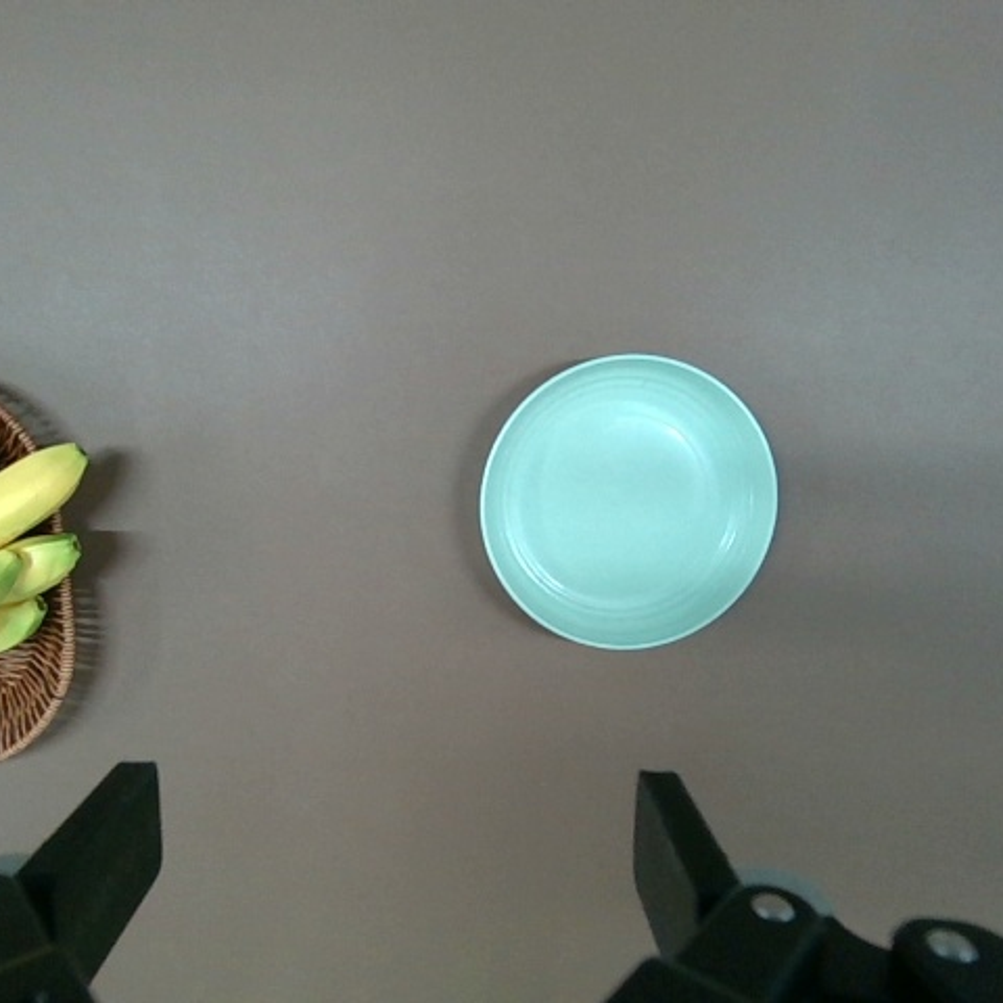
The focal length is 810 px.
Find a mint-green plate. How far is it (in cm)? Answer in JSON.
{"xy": [632, 479], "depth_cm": 55.9}
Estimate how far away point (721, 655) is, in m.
0.582
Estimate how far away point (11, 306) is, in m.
0.539
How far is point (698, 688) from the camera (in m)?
0.586
